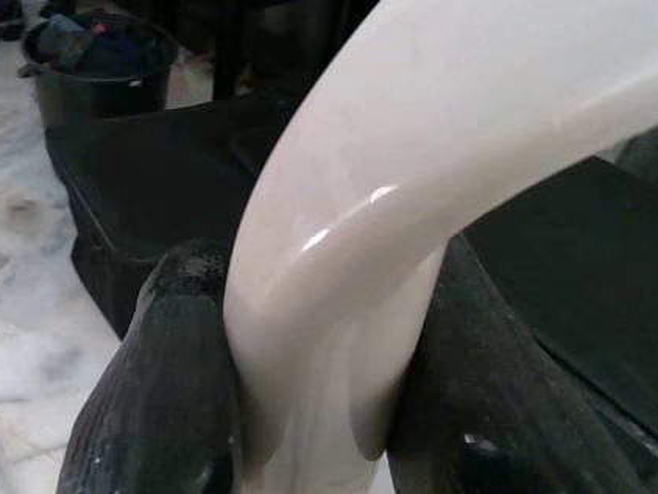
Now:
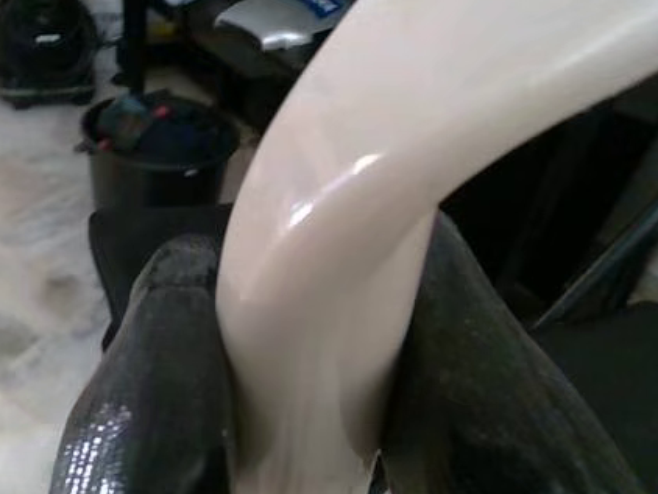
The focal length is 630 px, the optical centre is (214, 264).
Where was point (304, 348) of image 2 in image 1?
moved
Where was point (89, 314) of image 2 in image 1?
[54, 232]
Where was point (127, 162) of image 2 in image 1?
[72, 79]
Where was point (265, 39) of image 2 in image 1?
out of view
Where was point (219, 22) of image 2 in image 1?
out of view
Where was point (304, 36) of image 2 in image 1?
out of view
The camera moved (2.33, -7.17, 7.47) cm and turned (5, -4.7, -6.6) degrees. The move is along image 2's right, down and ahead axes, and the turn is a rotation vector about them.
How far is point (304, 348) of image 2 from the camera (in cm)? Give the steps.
In image 1: it moved, so can't triangulate
Depth by eye ≈ 6.3 cm
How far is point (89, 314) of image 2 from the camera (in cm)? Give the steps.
In image 1: (54, 232)
Lens distortion: small
Corrected for the turn = (54, 232) rotated by (-5, 4.7, 6.6) degrees = (110, 272)
Shift in y = 272 − 314 = -42 px
Pixels from centre = 272 − 264 = 8 px
Depth = (focal length × move down − pixels from centre × move ahead) / shift = (630 × (-7.17) − 8 × 7.47) / (-42) = (-4517.1 − 59.76) / (-42) = -4576.86 / (-42) = 109.0 cm
